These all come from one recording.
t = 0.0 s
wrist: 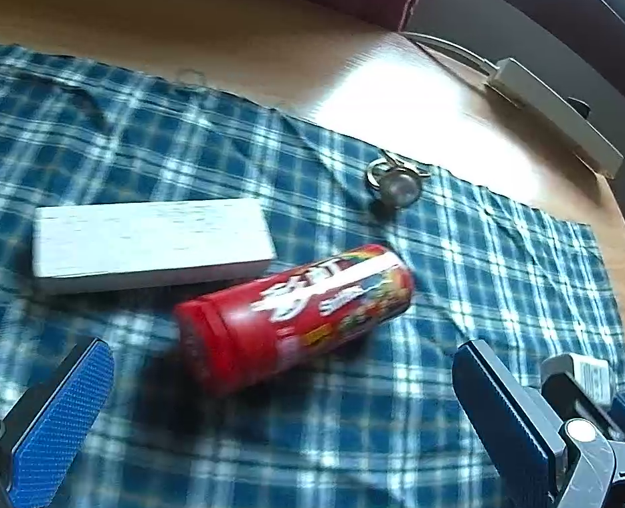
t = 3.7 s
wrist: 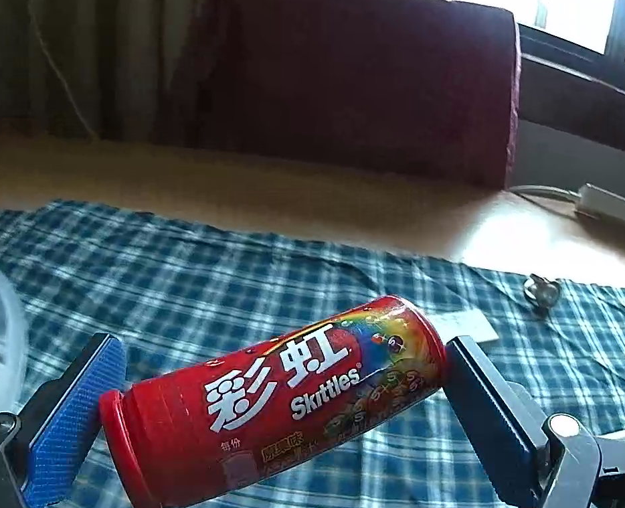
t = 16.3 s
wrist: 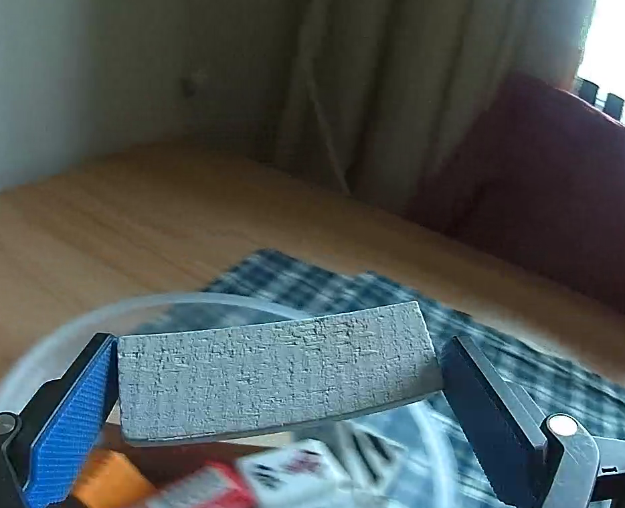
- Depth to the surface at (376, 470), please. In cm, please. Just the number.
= 17.5
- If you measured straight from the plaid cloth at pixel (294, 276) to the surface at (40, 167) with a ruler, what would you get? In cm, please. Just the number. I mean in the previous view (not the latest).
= 33.5
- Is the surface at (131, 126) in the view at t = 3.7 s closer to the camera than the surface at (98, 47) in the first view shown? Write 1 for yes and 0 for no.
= 0
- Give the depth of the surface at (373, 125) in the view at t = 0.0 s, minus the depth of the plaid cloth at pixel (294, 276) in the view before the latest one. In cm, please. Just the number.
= -4.7
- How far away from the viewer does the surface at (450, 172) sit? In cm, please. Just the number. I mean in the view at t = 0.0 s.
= 26.3
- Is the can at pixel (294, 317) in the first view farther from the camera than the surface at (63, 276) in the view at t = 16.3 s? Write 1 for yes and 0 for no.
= 0
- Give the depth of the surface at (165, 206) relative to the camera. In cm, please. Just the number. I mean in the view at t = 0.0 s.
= 15.1
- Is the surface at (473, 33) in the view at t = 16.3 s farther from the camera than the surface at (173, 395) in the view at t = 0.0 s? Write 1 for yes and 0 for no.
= 1
